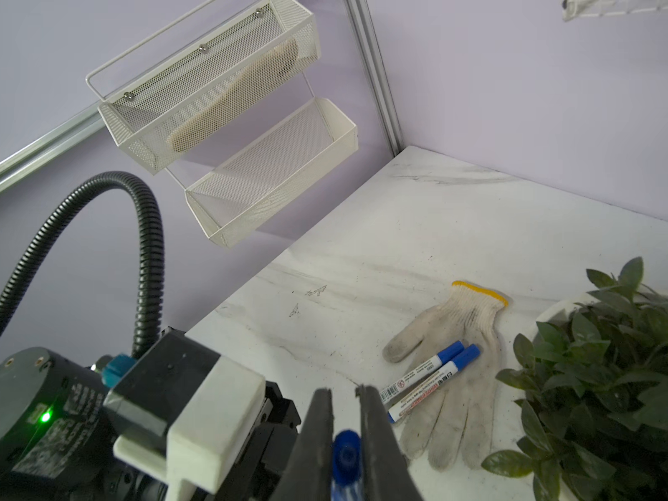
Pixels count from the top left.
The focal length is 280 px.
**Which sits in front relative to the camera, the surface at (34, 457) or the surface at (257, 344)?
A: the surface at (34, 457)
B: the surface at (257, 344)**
A: the surface at (34, 457)

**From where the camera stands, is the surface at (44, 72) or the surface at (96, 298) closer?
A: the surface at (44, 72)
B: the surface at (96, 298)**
A: the surface at (44, 72)

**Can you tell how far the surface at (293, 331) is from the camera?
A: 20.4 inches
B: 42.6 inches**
A: 20.4 inches

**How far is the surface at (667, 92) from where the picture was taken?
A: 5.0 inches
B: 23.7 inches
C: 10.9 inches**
C: 10.9 inches

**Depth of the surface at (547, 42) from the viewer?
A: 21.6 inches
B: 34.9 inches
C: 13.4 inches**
C: 13.4 inches

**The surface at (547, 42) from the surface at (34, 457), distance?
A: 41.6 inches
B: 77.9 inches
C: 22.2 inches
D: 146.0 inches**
C: 22.2 inches

